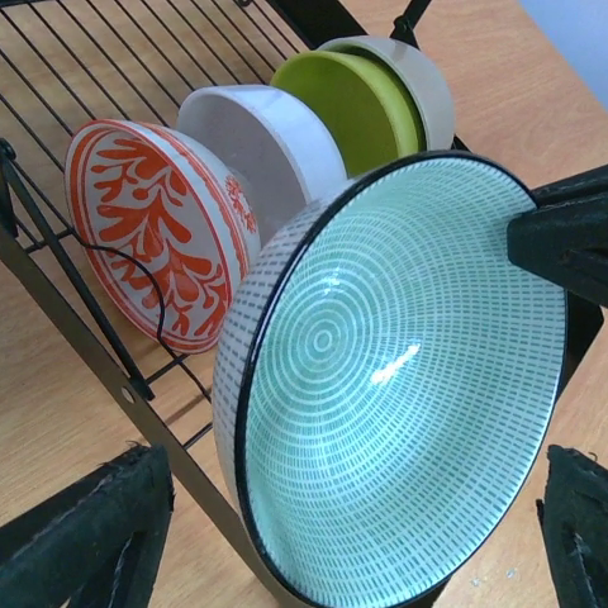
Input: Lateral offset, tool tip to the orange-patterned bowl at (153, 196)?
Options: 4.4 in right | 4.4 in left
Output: 4.4 in left
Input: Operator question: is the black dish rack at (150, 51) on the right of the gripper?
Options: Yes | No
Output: No
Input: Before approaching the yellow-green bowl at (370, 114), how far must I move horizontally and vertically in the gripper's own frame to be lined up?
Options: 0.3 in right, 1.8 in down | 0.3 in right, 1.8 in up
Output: 0.3 in right, 1.8 in up
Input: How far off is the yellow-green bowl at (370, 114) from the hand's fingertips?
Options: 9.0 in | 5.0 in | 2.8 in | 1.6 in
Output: 9.0 in
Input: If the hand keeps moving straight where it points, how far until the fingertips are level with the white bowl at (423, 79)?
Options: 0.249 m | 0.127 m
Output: 0.249 m
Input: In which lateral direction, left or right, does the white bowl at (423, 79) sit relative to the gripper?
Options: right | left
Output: right
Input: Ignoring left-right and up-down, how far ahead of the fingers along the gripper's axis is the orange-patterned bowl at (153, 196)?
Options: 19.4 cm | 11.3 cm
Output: 19.4 cm
